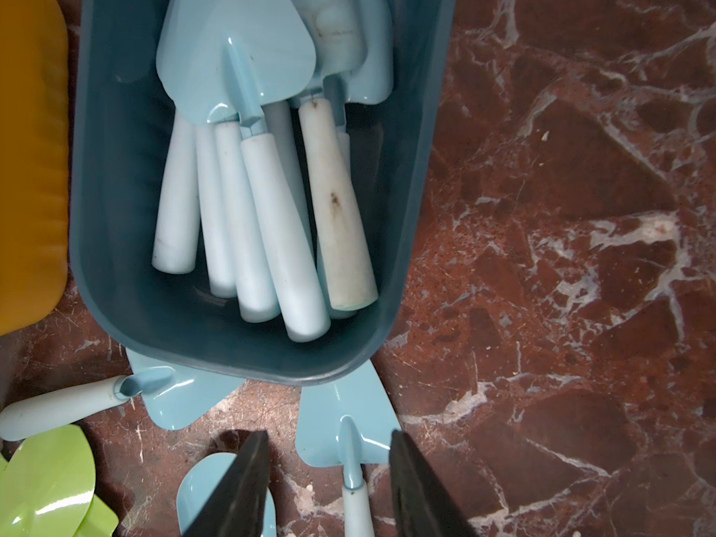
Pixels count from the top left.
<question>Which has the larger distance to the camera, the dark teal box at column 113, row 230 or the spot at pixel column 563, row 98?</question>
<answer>spot at pixel column 563, row 98</answer>
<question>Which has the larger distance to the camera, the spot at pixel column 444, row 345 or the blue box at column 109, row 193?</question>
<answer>spot at pixel column 444, row 345</answer>
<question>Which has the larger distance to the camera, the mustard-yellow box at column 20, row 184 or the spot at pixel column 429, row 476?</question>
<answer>mustard-yellow box at column 20, row 184</answer>
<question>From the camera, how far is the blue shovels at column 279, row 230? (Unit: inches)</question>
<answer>6.1</answer>
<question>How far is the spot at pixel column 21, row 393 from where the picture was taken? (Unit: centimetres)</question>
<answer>21.5</answer>
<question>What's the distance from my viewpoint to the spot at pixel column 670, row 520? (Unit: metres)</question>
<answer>0.226</answer>
